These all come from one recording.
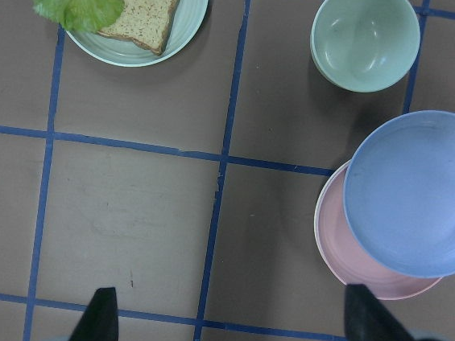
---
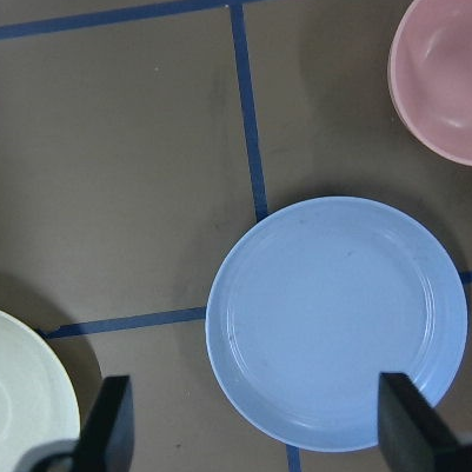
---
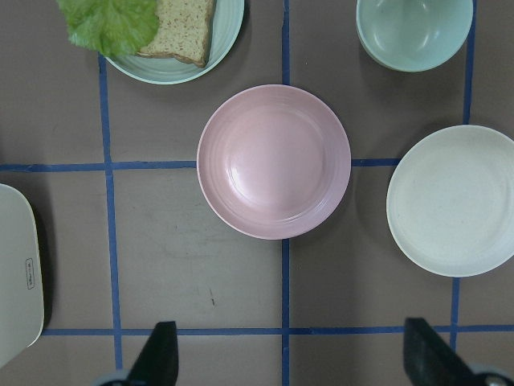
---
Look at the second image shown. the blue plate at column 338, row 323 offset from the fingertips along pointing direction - 29.4 cm
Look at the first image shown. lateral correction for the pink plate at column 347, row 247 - right
